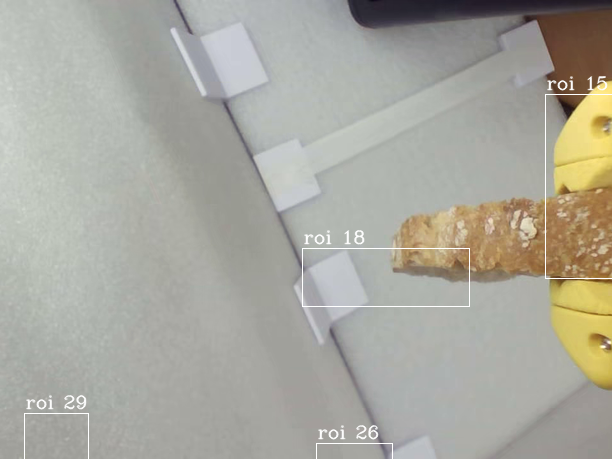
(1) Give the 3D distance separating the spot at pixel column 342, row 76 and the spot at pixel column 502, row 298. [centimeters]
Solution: ~38.4 cm
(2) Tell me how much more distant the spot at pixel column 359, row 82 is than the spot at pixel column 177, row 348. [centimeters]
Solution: ~23.1 cm
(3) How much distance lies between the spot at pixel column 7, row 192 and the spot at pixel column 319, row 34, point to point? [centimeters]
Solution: ~42.3 cm
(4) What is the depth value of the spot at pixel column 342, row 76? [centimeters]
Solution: ~61.5 cm
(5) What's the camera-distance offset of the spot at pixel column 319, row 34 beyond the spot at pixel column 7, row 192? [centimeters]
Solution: ~28.6 cm
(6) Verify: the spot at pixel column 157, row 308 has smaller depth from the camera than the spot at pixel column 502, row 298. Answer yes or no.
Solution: yes
